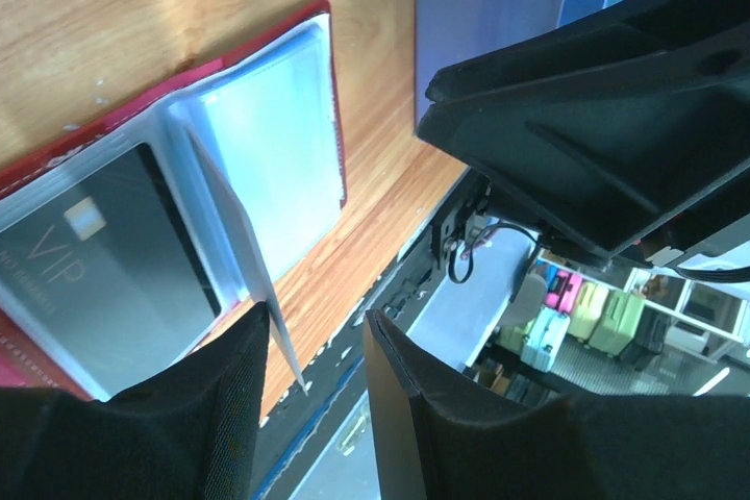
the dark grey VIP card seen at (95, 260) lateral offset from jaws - left by 67 mm
